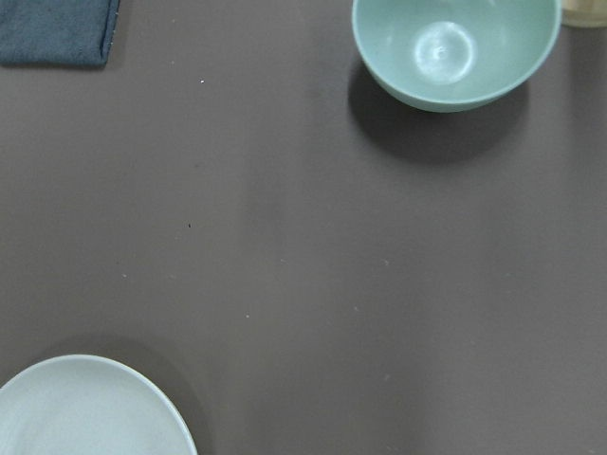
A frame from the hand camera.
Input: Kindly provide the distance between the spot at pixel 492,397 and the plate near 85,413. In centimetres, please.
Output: 30.4
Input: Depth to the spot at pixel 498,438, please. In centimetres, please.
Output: 29.6
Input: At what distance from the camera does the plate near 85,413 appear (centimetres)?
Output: 34.1
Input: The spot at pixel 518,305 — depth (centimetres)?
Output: 30.7
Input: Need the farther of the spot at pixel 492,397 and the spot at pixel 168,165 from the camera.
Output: spot at pixel 168,165
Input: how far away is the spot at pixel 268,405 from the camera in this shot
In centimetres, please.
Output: 32.5
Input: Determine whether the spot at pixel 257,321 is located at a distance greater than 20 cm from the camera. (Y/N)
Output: Y
